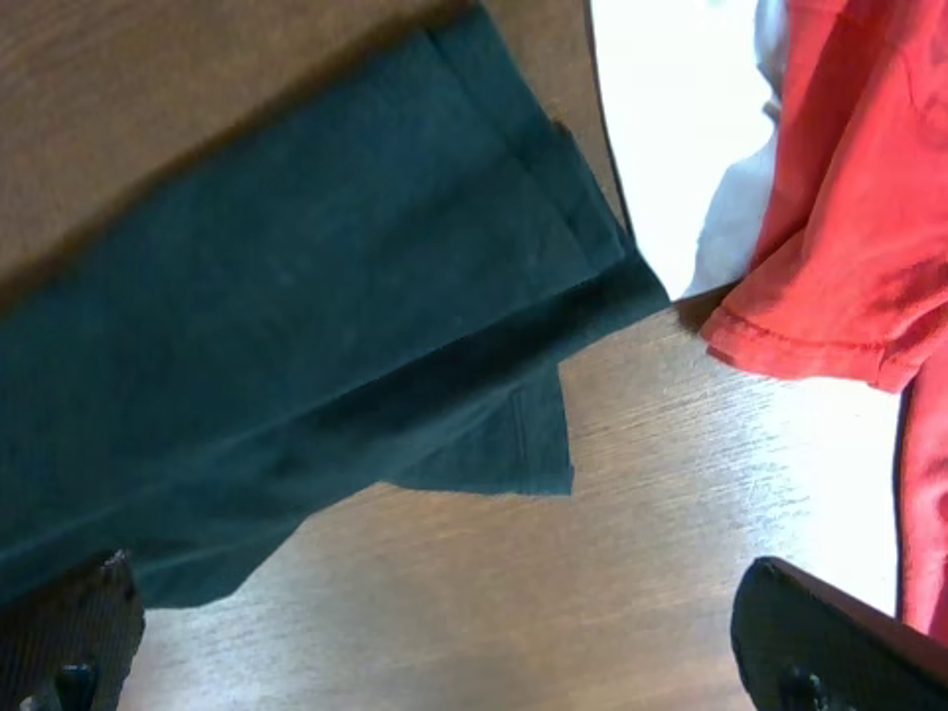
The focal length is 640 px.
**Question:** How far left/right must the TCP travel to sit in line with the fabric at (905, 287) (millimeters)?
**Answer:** right 186 millimeters

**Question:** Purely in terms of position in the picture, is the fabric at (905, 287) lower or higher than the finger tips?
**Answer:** higher

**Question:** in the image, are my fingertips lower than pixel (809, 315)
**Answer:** yes

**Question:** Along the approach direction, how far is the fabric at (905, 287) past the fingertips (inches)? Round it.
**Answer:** 7 inches

